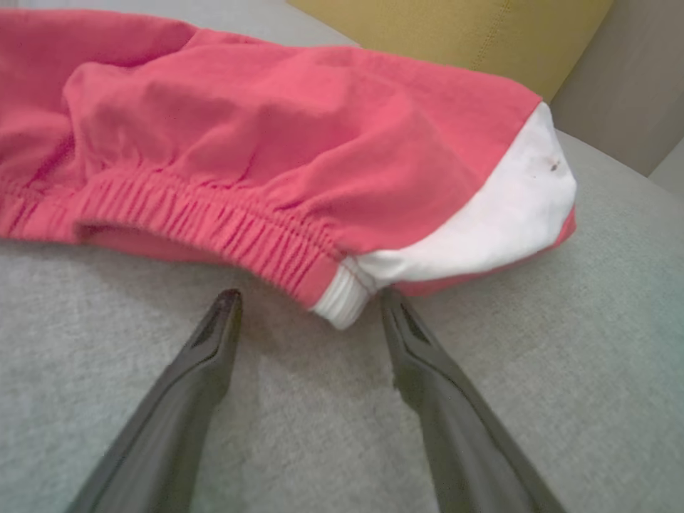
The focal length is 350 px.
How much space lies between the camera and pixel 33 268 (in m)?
0.092

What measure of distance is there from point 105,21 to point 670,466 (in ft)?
0.925

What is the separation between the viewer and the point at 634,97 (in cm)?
68.2

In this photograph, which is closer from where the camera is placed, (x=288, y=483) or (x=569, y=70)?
(x=288, y=483)

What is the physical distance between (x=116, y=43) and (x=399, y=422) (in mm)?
185

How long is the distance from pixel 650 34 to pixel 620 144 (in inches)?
7.45

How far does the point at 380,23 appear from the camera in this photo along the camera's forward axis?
2.341 feet

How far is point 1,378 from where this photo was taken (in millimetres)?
70

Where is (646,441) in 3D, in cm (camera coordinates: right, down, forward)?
(11.2, 6.8, 13.0)

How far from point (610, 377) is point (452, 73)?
147 mm

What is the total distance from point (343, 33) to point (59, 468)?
911 mm

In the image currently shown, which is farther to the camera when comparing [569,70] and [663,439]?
[569,70]

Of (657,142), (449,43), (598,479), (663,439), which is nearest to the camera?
(598,479)

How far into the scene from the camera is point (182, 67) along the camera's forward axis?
0.444ft

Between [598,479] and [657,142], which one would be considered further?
[657,142]

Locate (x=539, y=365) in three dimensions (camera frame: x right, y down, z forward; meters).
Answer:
(0.074, 0.041, 0.136)

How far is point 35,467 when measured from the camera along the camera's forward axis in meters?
0.062

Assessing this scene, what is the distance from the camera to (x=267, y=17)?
1.951 feet

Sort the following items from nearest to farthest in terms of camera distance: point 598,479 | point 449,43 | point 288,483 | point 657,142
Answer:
point 288,483
point 598,479
point 449,43
point 657,142

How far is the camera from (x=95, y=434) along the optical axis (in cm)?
7.0

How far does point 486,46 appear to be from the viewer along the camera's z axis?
599mm

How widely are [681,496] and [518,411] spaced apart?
67mm

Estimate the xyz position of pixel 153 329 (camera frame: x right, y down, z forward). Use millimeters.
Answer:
(-53, 20, 92)
